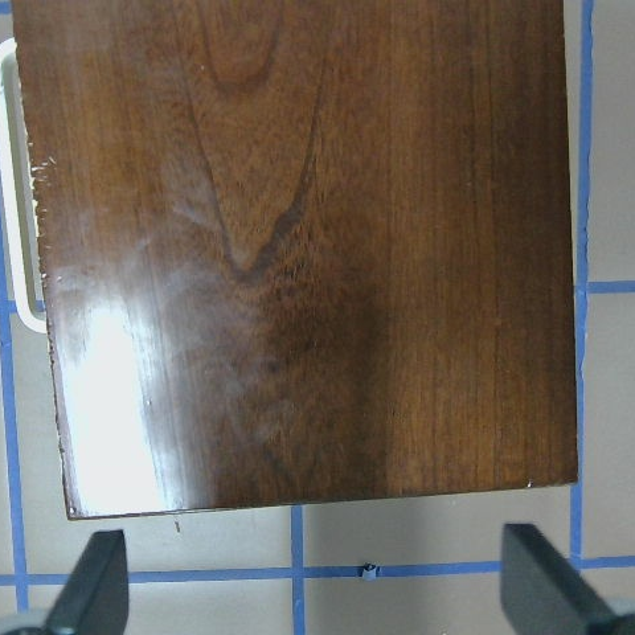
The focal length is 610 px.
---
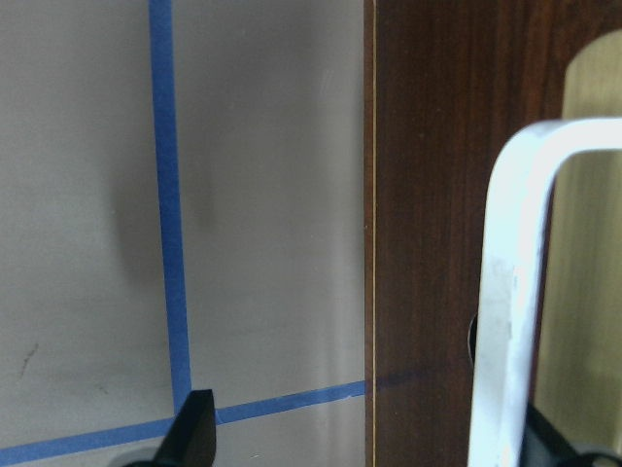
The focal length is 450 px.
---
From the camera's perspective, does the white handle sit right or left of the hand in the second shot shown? right
